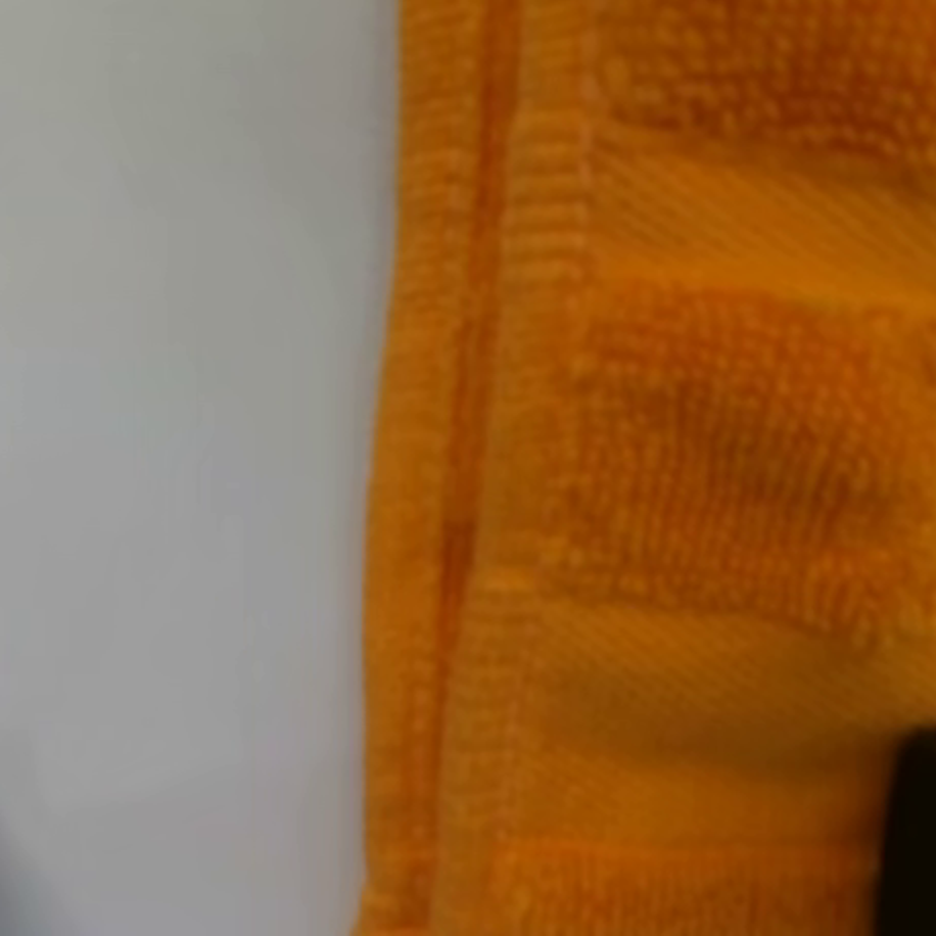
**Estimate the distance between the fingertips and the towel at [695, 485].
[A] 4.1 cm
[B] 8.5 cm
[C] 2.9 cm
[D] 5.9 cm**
A

